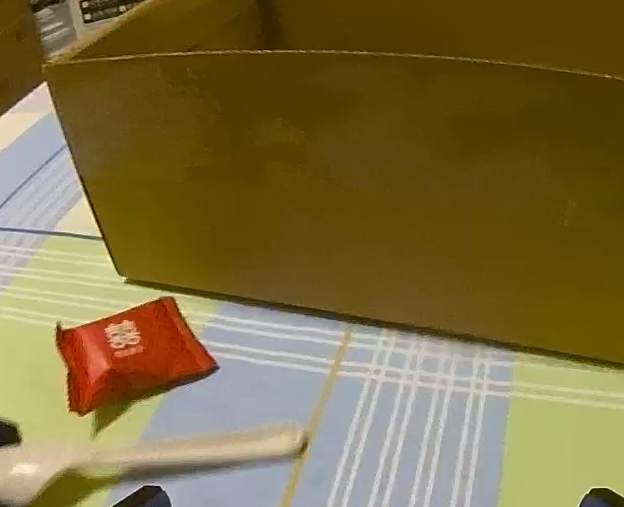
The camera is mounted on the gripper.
Assess if the open cardboard box at column 460, row 200 is at a larger distance from the camera than the spot at column 236, row 215. No
Which one is less deep in the scene, the spot at column 424, row 183 or the spot at column 334, row 12? The spot at column 424, row 183
Which is further into the scene, the spot at column 265, row 387 or the spot at column 438, row 141? The spot at column 265, row 387
depth of the spot at column 245, row 440
Use centimeters. Approximately 23.5 cm
Along the viewing direction, how far away is the spot at column 421, row 161, in centimeters? Approximately 21.6 cm
What's the straight distance from the spot at column 245, row 440 over to the open cardboard box at column 460, row 200, in centimeters? Approximately 12.2 cm
